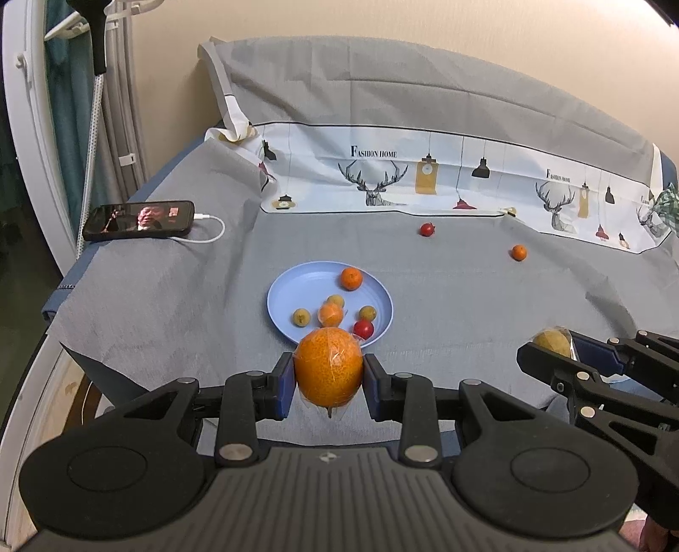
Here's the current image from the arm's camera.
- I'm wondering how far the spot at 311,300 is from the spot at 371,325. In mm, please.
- 111 mm
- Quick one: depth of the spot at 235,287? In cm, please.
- 50.8 cm
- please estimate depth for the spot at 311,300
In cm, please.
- 51.4 cm
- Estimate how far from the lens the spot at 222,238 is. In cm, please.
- 47.0 cm
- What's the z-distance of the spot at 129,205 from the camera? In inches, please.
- 15.1 in
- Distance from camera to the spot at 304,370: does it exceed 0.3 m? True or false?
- false
